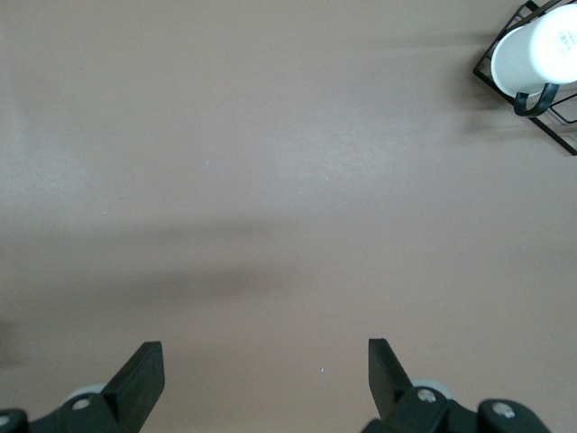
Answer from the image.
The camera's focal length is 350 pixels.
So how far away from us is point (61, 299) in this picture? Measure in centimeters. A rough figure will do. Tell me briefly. In this image, the depth of point (61, 299) is roughly 57 cm.
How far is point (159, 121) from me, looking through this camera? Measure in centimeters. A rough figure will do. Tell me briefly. The depth of point (159, 121) is 55 cm.
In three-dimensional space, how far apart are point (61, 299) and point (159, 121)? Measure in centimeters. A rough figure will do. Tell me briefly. The Euclidean distance from point (61, 299) to point (159, 121) measures 34 cm.
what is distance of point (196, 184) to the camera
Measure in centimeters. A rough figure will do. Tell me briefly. The range from the camera to point (196, 184) is 56 cm.
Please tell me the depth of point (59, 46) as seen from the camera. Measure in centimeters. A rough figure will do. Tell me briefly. The camera is separated from point (59, 46) by 53 cm.
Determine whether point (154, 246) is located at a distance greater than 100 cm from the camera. No
